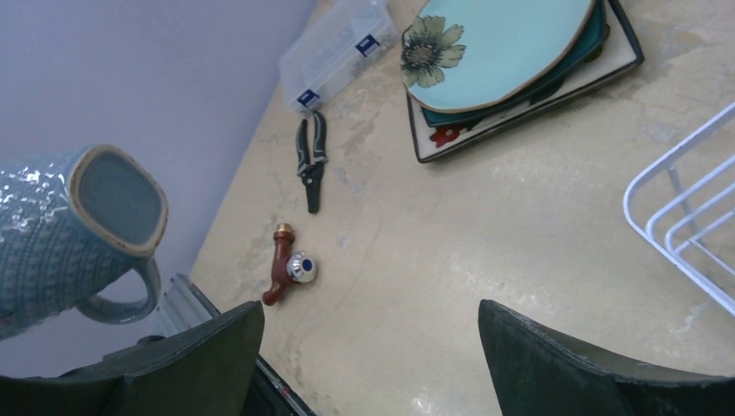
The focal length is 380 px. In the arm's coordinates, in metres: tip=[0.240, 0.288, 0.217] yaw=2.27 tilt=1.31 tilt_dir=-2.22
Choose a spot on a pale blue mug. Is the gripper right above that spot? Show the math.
Pale blue mug: pixel (82, 201)
Where the gripper would land: (537, 355)
Error right in the picture ≈ -0.051 m
Error up in the picture ≈ 0.026 m
Picture right, in the arm's axes = (cos(yaw), sin(yaw)) = (cos(2.27), sin(2.27)) = (-0.644, 0.765)
Picture up, in the arm's axes = (-sin(yaw), cos(yaw)) = (-0.765, -0.644)
Move = error right × picture right + error up × picture up = -0.051 × (-0.644, 0.765) + 0.026 × (-0.765, -0.644) = (0.013, -0.056) m
Target = tip + move = (0.240, 0.288) + (0.013, -0.056) = (0.253, 0.232) m
Length of the move = √(0.013² + (-0.056)²) = 0.057 m
Lined up (within 0.02 m)? 0.057 ≥ 0.02, so no
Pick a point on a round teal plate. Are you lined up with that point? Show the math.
Round teal plate: pixel (483, 45)
Where the gripper would land: (537, 355)
Error right in the picture ≈ 0.022 m, ignoring height (the point only appears left of the landing spot because of the viewpoint)
Error up in the picture ≈ 0.291 m
Picture right, in the arm's axes = (cos(yaw), sin(yaw)) = (cos(2.27), sin(2.27)) = (-0.644, 0.765)
Picture up, in the arm's axes = (-sin(yaw), cos(yaw)) = (-0.765, -0.644)
Move = error right × picture right + error up × picture up = 0.022 × (-0.644, 0.765) + 0.291 × (-0.765, -0.644) = (-0.237, -0.171) m
Target = tip + move = (0.240, 0.288) + (-0.237, -0.171) = (0.003, 0.117) m
Length of the move = √((-0.237)² + (-0.171)²) = 0.292 m
Lined up (within 0.02 m)? 0.292 ≥ 0.02, so no
